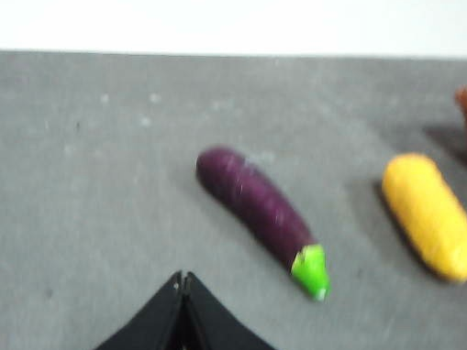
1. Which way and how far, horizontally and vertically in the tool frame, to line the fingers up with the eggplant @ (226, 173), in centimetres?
3.6 cm to the right; 2.8 cm down
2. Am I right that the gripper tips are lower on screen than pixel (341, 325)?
No
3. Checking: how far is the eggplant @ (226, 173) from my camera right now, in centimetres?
34.8 cm
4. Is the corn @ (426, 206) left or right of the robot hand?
Right
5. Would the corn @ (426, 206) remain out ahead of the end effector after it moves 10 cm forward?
Yes
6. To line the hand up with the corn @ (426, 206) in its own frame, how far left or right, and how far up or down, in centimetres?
18.7 cm to the right; 4.4 cm down
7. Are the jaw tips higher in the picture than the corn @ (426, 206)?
No
